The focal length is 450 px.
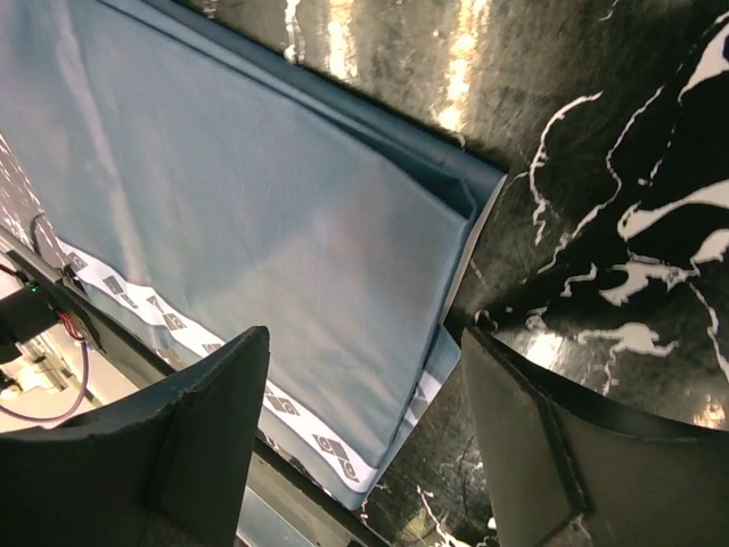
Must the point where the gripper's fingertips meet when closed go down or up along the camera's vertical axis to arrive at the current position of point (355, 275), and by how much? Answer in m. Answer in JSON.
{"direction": "up", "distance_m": 0.021}

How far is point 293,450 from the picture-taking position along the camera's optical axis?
0.341 meters

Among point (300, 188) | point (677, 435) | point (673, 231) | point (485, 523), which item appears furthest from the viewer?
point (485, 523)

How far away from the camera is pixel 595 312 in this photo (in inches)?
4.76

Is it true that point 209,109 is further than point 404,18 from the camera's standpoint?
Yes

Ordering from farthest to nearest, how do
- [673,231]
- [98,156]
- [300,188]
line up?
[98,156], [300,188], [673,231]

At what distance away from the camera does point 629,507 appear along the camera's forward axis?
5.7 cm

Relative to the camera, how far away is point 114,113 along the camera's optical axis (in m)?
0.221

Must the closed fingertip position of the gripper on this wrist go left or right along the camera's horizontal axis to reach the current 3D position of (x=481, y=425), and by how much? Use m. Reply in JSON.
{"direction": "right", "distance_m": 0.033}

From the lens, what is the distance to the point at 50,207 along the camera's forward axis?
0.346m

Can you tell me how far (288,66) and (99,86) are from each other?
0.134 m

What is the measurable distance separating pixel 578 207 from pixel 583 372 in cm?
5.4

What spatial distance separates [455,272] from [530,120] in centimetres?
5.4

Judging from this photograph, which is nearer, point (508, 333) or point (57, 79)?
point (508, 333)

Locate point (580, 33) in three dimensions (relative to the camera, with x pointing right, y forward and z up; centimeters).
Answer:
(4.2, 8.8, 4.9)

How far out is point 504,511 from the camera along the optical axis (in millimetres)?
104

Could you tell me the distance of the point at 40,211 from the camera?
0.418 m

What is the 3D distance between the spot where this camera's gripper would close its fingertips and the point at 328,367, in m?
0.090

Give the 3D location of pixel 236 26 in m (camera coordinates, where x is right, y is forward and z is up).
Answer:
(-0.043, 0.142, 0.081)

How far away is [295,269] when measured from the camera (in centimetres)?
20.0

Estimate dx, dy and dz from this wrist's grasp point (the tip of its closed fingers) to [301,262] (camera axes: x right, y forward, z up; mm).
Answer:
(-28, 45, 26)

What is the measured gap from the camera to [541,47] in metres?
0.094

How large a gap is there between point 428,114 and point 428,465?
0.582ft

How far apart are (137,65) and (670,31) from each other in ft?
0.623

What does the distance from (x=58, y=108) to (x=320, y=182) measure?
0.669 feet

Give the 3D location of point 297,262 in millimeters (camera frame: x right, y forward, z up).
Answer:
(-31, 196, 7)

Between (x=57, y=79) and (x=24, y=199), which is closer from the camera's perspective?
(x=57, y=79)
